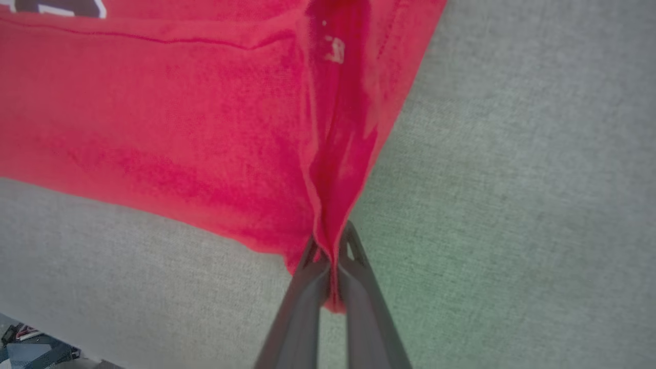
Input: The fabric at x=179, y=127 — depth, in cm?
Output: about 10.4 centimeters
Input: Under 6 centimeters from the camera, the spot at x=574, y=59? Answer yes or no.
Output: no
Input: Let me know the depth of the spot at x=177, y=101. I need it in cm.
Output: about 10.2 centimeters
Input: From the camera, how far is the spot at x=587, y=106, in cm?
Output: about 10.0 centimeters
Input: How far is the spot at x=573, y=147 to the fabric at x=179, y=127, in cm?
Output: about 16.4 centimeters
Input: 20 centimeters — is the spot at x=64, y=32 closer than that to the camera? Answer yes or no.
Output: yes
